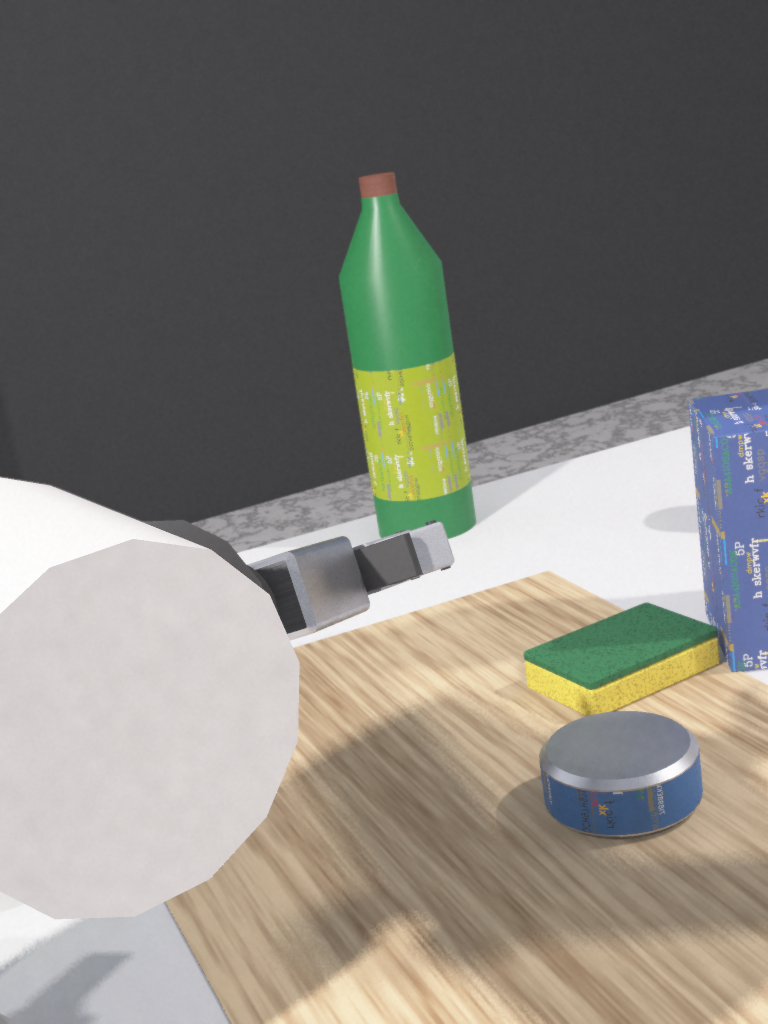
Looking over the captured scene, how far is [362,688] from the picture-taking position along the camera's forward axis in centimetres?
95.4

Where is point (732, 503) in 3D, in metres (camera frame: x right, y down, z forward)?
(0.213, -0.005, 0.859)

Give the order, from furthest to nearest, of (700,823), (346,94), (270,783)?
(346,94) > (700,823) > (270,783)

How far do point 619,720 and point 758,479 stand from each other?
0.182m

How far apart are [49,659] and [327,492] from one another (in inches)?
133.17

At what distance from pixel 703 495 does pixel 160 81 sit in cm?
278.0

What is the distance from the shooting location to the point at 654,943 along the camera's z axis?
2.112 feet

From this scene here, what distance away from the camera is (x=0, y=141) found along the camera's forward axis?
3255 mm

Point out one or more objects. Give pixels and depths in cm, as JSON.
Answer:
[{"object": "can", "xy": [621, 774], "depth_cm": 72.3}, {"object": "sponge", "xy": [621, 659], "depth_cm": 87.5}]

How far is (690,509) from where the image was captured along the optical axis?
1204 mm

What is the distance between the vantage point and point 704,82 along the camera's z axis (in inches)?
161.95

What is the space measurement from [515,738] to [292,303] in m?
2.914

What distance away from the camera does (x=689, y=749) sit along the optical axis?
73.9 centimetres

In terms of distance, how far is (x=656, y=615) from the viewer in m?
0.932

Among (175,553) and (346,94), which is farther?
(346,94)

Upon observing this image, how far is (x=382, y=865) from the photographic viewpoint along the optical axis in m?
0.740

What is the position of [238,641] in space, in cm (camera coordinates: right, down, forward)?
(-4.2, 3.7, 40.5)

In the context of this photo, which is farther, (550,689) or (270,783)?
(550,689)
